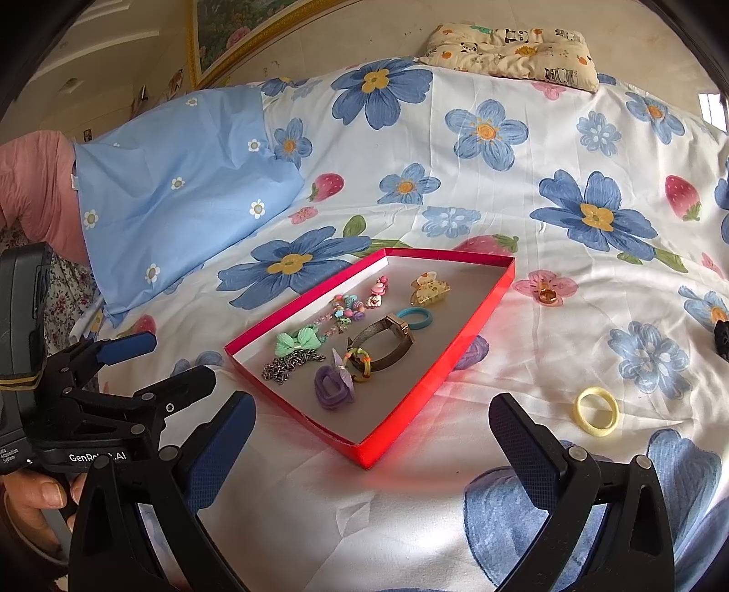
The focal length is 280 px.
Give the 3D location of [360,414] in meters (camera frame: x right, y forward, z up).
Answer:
(-0.007, 0.197, -0.074)

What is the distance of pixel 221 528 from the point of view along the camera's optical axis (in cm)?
11.3

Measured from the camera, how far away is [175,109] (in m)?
0.555

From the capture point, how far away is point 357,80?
541 millimetres

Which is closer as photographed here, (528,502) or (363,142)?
(528,502)

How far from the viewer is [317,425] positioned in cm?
15.9

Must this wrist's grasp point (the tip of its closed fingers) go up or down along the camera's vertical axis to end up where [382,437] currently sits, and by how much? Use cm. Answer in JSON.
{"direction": "down", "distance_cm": 3.7}

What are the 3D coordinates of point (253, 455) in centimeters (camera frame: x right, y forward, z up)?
(-7.8, 15.9, -9.5)

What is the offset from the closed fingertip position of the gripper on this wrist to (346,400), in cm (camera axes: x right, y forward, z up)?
(-1.8, 7.6, -3.0)

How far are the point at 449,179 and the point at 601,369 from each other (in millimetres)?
517

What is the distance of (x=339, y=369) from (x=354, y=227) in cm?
41.1

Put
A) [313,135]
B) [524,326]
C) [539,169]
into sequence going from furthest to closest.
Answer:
[313,135] → [539,169] → [524,326]

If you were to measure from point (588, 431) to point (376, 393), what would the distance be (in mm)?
161

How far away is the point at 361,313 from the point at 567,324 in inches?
8.90

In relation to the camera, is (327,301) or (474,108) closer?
(327,301)

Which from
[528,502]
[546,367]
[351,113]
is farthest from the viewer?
[351,113]

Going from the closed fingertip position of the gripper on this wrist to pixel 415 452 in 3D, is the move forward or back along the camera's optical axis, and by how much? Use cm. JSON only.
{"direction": "forward", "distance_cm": 2.7}

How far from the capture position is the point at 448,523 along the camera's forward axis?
0.103 m

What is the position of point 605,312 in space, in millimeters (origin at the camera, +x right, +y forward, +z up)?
(257, 227, 1)

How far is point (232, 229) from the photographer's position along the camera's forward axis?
61.6 centimetres

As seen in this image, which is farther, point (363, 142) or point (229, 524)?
point (363, 142)

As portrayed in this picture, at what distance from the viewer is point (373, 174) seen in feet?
2.105

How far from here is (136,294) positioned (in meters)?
0.463

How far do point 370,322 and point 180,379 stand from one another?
0.705 feet

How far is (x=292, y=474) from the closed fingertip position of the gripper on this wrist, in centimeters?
7.8

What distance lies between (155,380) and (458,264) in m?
0.441

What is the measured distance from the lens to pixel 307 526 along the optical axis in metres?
0.113
